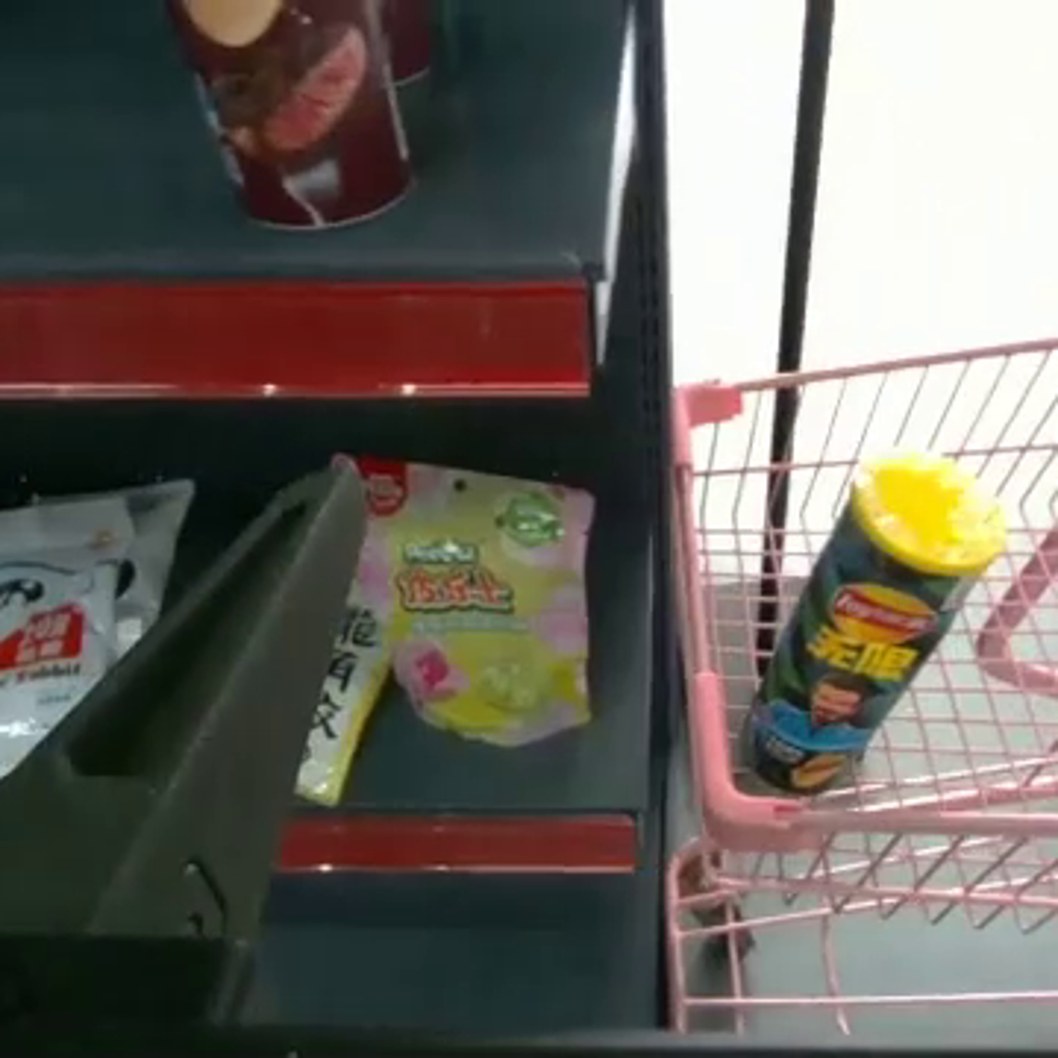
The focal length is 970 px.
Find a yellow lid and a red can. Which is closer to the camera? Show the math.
Yellow lid: at (930, 515), depth ≈ 41.1 cm
Red can: at (289, 57), depth ≈ 31.2 cm
Compare the depths: 31.2 < 41.1
Closer: red can
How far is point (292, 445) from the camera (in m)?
0.798
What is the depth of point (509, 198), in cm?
36.9
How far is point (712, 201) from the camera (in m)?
2.216
